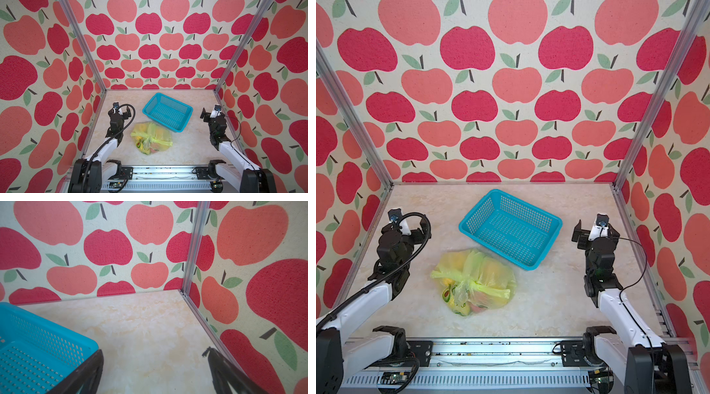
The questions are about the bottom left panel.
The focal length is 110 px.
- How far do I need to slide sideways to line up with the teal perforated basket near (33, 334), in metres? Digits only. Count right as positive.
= -0.310
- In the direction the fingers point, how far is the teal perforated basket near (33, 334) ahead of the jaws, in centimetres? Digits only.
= 14.2
